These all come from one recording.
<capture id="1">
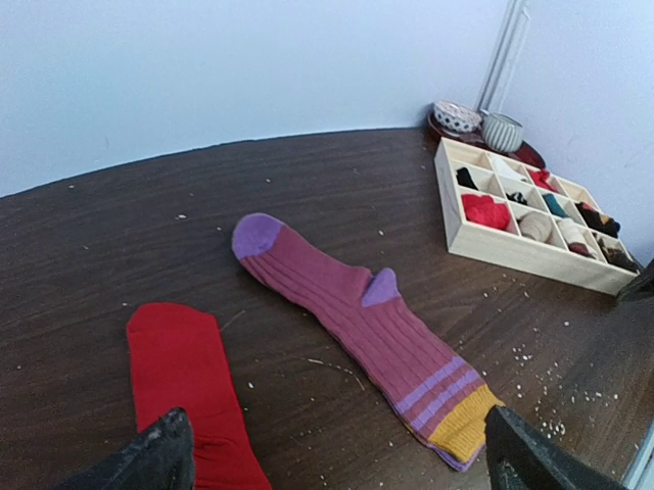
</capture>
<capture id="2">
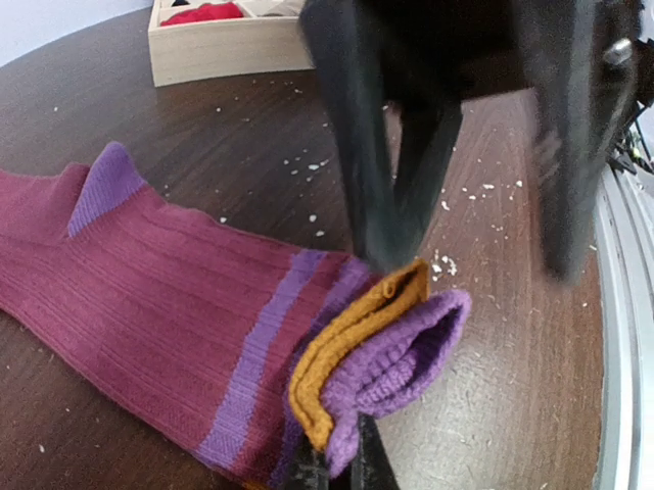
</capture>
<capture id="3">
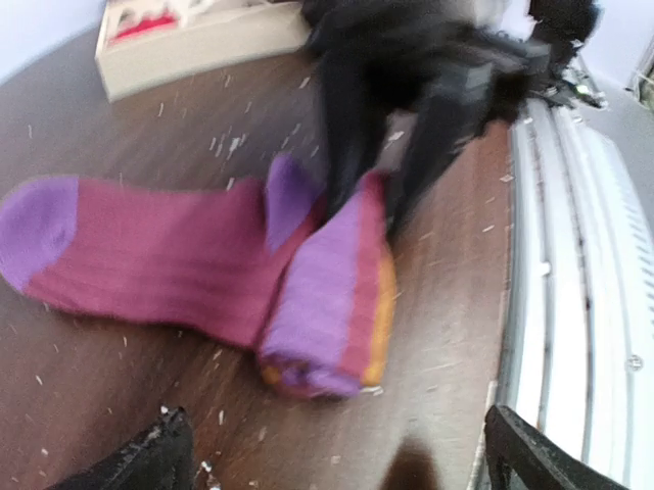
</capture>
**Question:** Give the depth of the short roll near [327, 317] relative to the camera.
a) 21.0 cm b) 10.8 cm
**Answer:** b) 10.8 cm

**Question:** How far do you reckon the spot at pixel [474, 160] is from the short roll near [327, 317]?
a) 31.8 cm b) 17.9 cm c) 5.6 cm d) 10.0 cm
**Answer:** b) 17.9 cm

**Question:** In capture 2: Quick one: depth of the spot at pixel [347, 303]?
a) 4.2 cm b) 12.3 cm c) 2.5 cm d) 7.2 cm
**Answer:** b) 12.3 cm

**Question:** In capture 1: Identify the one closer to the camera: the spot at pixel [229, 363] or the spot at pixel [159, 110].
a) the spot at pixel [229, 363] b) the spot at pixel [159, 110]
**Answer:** a) the spot at pixel [229, 363]

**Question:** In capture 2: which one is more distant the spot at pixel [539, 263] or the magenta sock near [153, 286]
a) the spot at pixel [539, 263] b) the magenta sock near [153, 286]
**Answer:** a) the spot at pixel [539, 263]

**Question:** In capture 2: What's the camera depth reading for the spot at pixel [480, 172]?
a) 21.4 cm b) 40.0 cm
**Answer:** a) 21.4 cm

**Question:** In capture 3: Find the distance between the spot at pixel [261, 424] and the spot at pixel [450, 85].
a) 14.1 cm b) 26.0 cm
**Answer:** a) 14.1 cm

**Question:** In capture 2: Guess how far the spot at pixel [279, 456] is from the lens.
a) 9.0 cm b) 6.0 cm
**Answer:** a) 9.0 cm

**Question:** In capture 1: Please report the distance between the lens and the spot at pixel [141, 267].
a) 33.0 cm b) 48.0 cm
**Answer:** a) 33.0 cm

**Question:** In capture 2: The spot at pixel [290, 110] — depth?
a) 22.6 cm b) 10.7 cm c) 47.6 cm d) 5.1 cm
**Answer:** a) 22.6 cm

